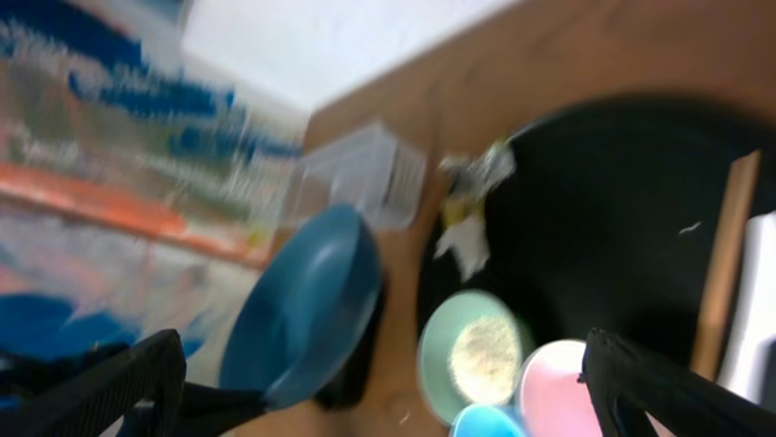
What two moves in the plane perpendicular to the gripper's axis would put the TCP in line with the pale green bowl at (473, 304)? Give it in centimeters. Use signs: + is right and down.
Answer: (8.6, 16.7)
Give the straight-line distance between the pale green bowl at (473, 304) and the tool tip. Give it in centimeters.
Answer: 30.9
